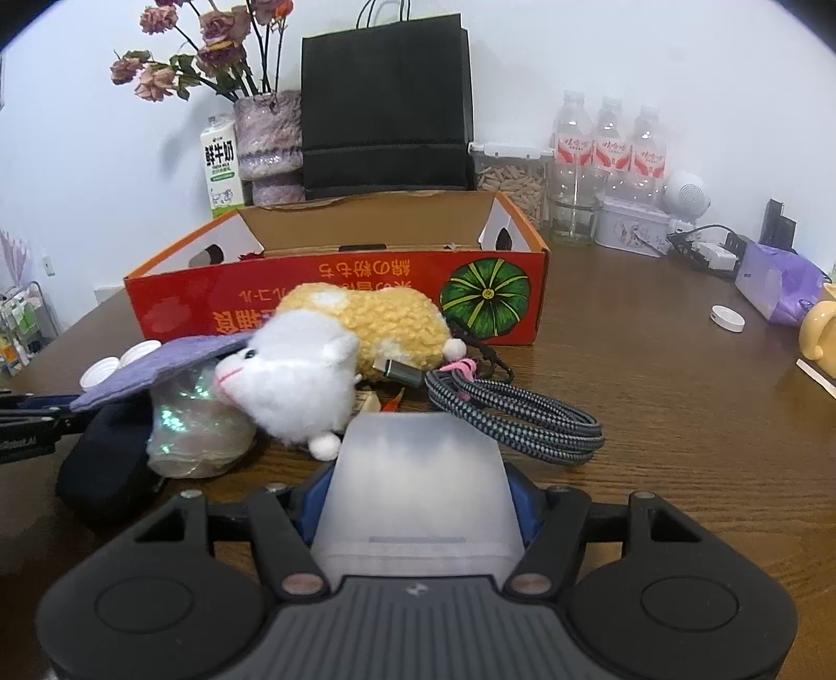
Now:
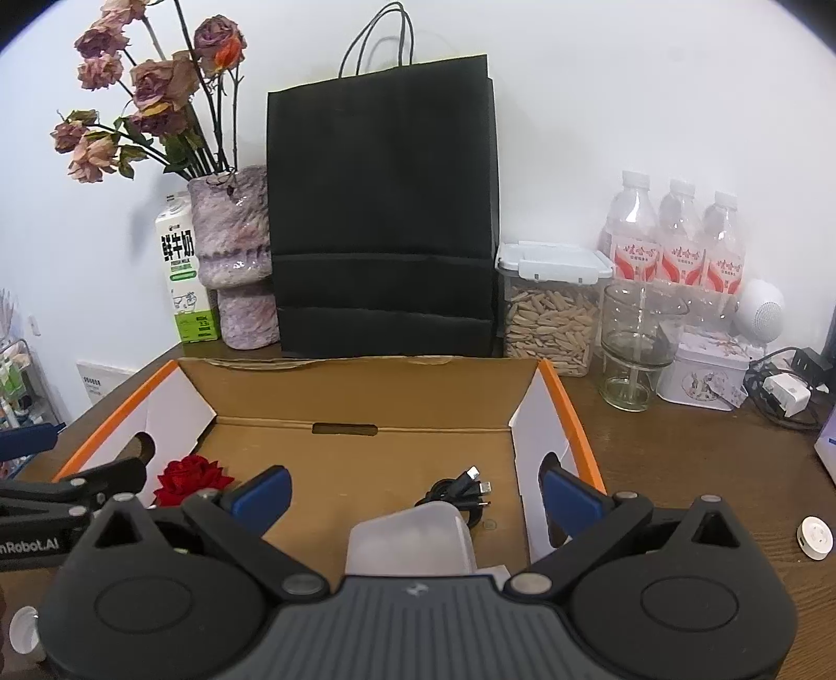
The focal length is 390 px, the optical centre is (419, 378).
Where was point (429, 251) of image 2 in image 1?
[421, 140]
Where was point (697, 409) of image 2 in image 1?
[629, 253]
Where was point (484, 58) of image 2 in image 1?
[458, 15]
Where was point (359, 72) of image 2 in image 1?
[370, 24]
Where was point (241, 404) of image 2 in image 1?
[284, 238]
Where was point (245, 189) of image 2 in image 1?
[283, 105]
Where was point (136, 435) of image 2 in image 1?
[206, 249]
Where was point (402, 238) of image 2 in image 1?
[402, 133]
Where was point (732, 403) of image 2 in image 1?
[659, 250]
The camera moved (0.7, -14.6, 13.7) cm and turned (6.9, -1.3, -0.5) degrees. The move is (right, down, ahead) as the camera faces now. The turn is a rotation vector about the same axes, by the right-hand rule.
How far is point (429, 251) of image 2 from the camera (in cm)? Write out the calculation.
Match in image 1: (421, 140)
Lens distortion: too large to triangulate
Depth: about 36.7 cm
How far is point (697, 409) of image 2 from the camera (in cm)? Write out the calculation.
Match in image 1: (629, 253)
Lens distortion: too large to triangulate
Depth: about 33.2 cm
